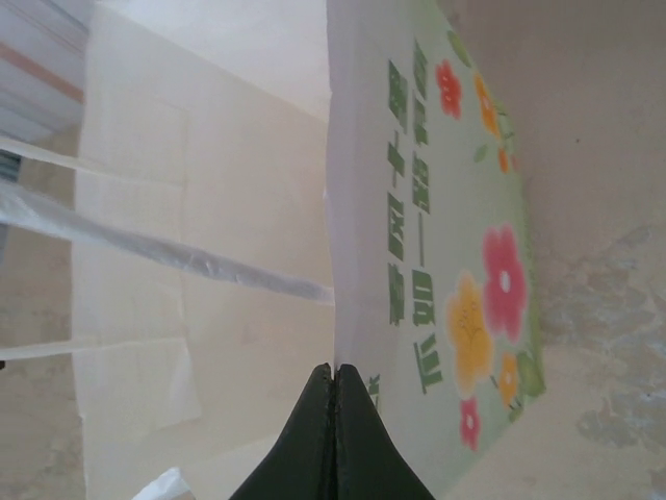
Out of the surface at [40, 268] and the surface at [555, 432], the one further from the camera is the surface at [40, 268].
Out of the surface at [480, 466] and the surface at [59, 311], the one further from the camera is the surface at [59, 311].
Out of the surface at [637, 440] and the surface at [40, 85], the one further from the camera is the surface at [40, 85].
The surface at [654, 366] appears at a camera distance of 0.308 m.
